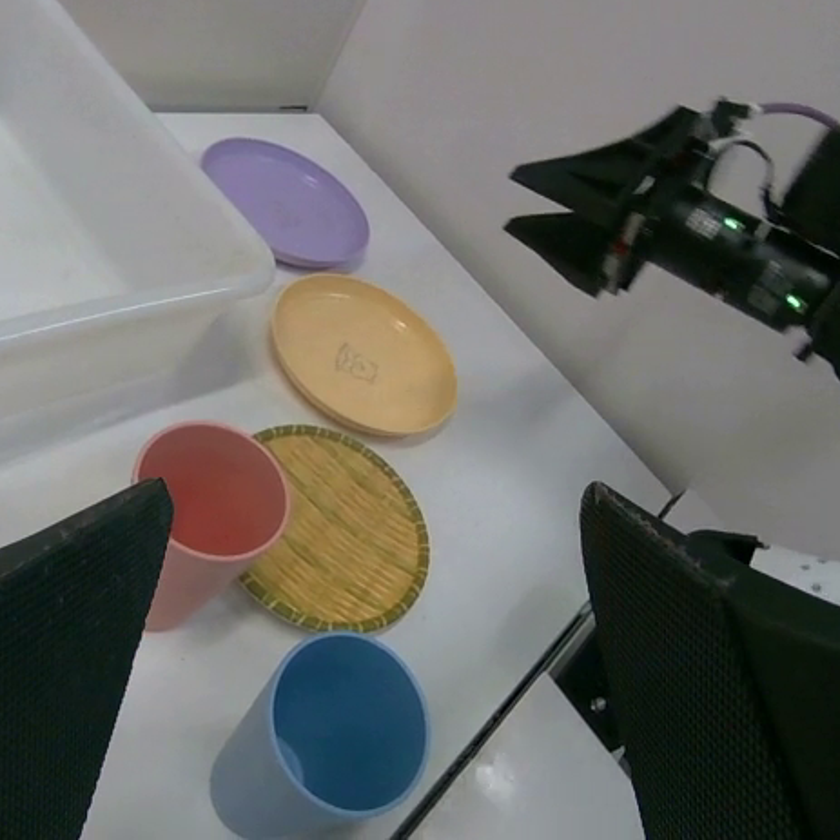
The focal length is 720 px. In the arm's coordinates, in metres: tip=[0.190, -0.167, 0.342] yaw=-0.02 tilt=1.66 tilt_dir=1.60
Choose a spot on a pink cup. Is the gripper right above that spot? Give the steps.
Pink cup: pixel (224, 478)
Where the gripper would land: below the image
Offset right in the image ≈ 0.014 m
Offset up in the image ≈ 0.178 m
Image right, in the arm's axes = (cos(yaw), sin(yaw)) = (cos(-0.02), sin(-0.02)) = (1.000, -0.020)
Image up, in the arm's axes = (-sin(yaw), cos(yaw)) = (0.020, 1.000)
Move = offset right × image right + offset up × image up = 0.014 × (1.000, -0.020) + 0.178 × (0.020, 1.000) = (0.018, 0.178) m
Goal = tip + move = (0.190, -0.167) + (0.018, 0.178) = (0.208, 0.011) m
Distance to move = √(0.018² + 0.178²) = 0.179 m
Lined up (within 0.02 m)? 0.179 ≥ 0.02, so no
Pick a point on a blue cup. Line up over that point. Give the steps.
Blue cup: pixel (323, 753)
Where the gripper would land: below the image
Offset right in the image ≈ 0.122 m
Offset up in the image ≈ 0.059 m
Image right, in the arm's axes = (cos(yaw), sin(yaw)) = (cos(-0.02), sin(-0.02)) = (1.000, -0.020)
Image up, in the arm's axes = (-sin(yaw), cos(yaw)) = (0.020, 1.000)
Move = offset right × image right + offset up × image up = 0.122 × (1.000, -0.020) + 0.059 × (0.020, 1.000) = (0.123, 0.057) m
Goal = tip + move = (0.190, -0.167) + (0.123, 0.057) = (0.313, -0.110) m
Distance to move = √(0.123² + 0.057²) = 0.136 m
Lined up before moving (within 0.02 m)? 0.136 ≥ 0.02, so no
